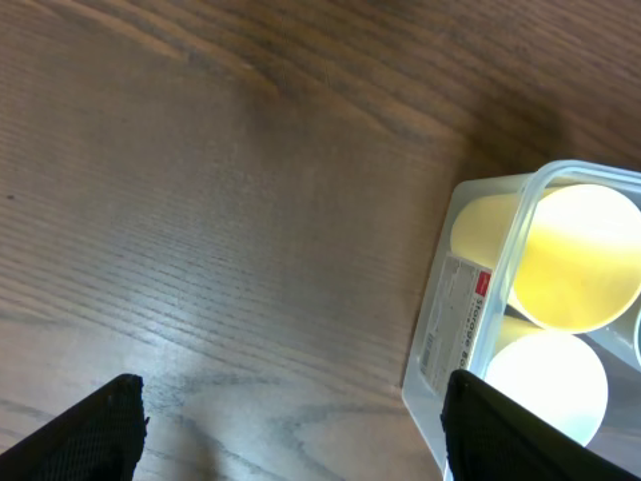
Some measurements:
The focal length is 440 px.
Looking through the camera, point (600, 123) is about 0.314 meters away.
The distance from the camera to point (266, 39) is 0.264 meters.
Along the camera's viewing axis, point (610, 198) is 0.223 meters out.
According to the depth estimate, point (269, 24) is 0.263 meters from the camera.
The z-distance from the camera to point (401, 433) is 0.323 meters.
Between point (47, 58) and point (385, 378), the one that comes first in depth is point (47, 58).
